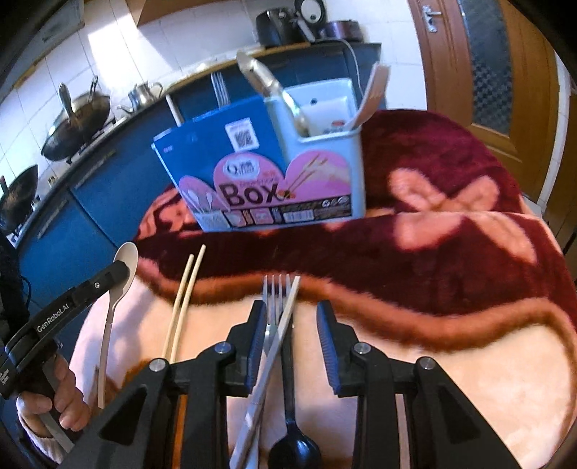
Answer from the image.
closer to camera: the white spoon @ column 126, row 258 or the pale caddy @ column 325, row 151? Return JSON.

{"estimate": "pale caddy"}

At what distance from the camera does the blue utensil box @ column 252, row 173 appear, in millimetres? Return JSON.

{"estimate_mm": 166}

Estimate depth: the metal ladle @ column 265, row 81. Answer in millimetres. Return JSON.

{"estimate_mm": 157}

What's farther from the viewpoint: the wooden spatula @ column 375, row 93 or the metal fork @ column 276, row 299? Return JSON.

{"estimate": "metal fork"}

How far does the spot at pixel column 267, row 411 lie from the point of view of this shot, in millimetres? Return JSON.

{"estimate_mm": 106}

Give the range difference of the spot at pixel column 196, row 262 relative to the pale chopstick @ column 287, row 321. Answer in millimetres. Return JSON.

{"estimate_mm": 66}

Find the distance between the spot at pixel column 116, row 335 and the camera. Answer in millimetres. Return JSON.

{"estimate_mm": 178}

